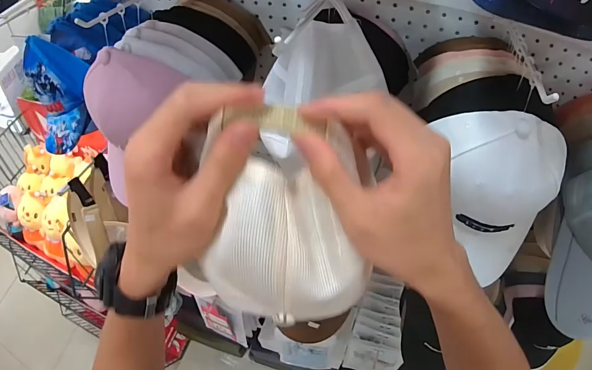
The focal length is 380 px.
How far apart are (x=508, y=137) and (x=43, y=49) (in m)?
0.656

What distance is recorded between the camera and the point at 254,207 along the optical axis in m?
0.237

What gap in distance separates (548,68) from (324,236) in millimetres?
485

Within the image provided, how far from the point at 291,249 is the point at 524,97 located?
0.819 ft

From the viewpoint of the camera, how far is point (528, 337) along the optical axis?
1.914 feet

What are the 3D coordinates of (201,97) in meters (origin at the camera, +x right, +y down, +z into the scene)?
(-0.055, -0.051, 0.212)

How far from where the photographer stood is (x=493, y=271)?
0.423m

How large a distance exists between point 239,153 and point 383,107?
3.61 inches

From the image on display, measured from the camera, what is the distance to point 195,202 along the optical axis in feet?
0.771

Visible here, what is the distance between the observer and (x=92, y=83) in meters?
0.401

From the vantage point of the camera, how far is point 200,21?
1.681 ft

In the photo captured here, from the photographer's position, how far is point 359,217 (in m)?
0.229

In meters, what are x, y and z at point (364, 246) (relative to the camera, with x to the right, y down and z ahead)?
(0.043, 0.039, 0.236)

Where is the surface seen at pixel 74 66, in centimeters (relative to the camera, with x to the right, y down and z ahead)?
(-36.3, -18.9, 52.0)

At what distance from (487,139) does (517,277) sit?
0.477m

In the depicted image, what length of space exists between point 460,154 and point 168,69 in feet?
1.118

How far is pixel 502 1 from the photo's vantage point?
0.219 meters

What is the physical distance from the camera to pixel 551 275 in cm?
42.1
